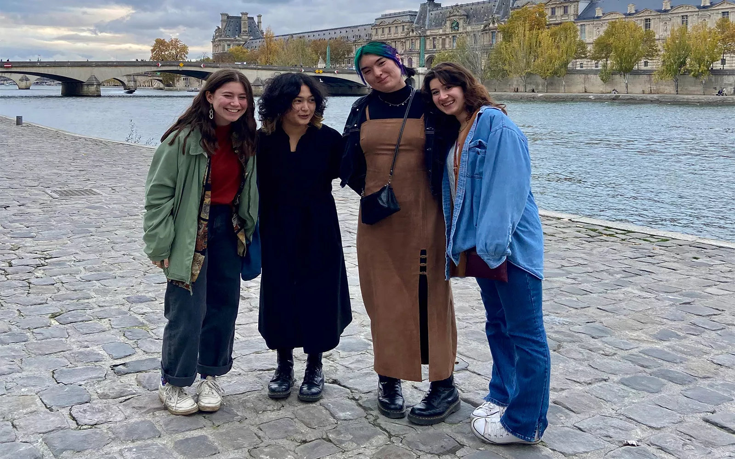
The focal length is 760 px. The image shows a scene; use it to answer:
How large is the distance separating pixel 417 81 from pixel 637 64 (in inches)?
1231

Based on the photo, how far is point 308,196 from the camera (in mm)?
3498

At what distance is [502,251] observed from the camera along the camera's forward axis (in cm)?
284

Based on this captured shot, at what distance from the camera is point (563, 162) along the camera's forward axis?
20.2 m

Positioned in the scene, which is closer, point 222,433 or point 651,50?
point 222,433

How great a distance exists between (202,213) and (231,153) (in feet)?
0.98

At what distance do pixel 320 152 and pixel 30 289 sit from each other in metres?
3.08

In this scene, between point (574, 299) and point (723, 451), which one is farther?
point (574, 299)

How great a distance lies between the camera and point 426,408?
11.1 feet

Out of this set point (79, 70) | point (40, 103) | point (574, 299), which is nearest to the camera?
point (574, 299)

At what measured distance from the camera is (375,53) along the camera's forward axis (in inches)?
127

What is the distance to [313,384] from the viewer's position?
12.0 ft

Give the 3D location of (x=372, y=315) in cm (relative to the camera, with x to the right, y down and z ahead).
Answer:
(2, 39, 346)

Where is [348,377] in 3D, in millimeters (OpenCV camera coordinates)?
(-96, 767, 3943)

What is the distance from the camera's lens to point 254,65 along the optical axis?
238 ft

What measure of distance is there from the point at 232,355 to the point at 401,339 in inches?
49.6

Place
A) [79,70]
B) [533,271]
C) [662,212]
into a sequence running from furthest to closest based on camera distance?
[79,70]
[662,212]
[533,271]

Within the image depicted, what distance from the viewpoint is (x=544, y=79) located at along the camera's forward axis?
238ft

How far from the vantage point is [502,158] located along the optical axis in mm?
2859

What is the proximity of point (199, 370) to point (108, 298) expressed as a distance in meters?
2.04

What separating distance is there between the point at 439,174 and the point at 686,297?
3.12 m

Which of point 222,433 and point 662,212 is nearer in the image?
point 222,433

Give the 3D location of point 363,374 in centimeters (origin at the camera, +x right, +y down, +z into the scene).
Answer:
(-2, 76, 399)
